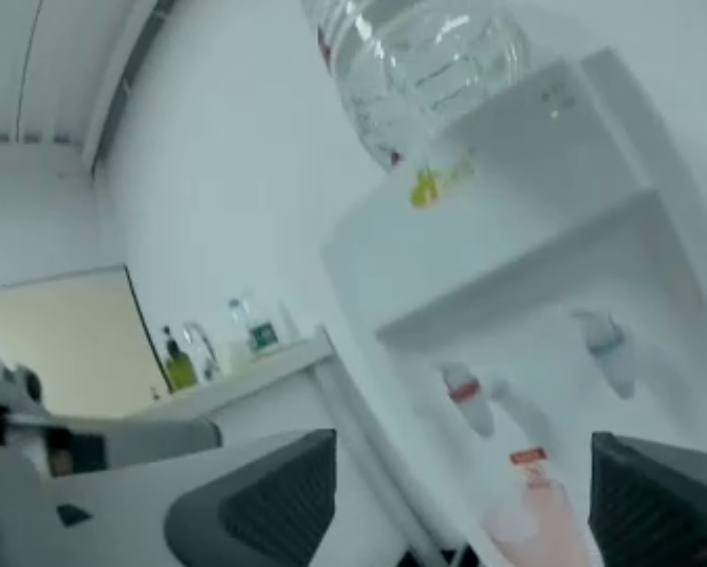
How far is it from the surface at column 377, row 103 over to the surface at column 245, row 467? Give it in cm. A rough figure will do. 35
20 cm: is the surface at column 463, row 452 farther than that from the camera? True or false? true
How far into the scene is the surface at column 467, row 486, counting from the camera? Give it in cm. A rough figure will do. 26
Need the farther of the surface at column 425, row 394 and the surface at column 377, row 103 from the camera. surface at column 377, row 103
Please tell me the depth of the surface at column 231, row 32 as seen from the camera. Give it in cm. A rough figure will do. 103
